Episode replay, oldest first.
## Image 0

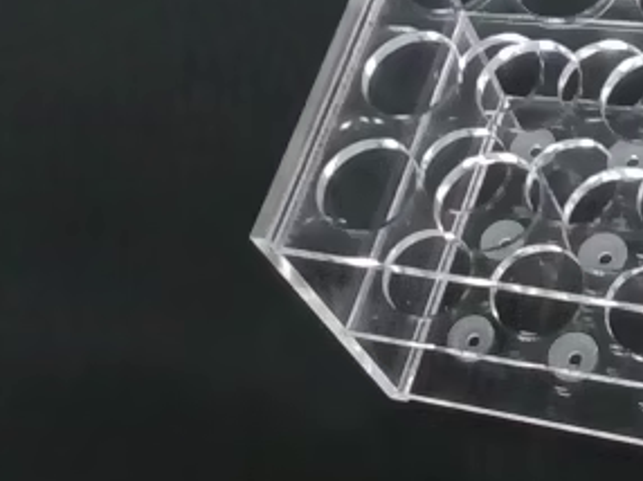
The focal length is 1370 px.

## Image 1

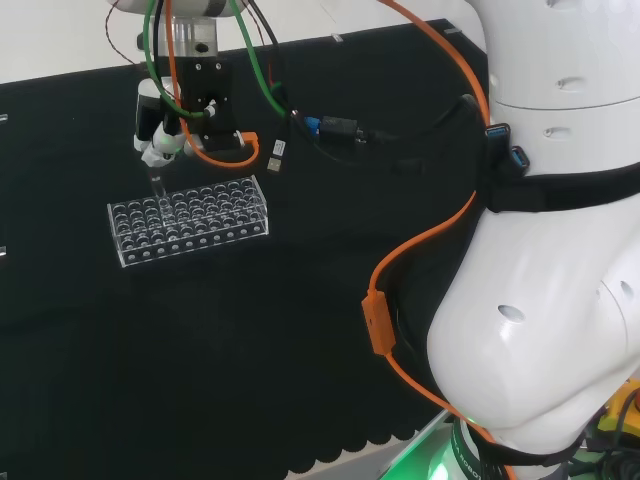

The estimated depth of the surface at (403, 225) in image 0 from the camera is 278 millimetres.
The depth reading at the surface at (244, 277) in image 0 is 336 millimetres.
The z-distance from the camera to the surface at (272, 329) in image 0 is 325 millimetres.
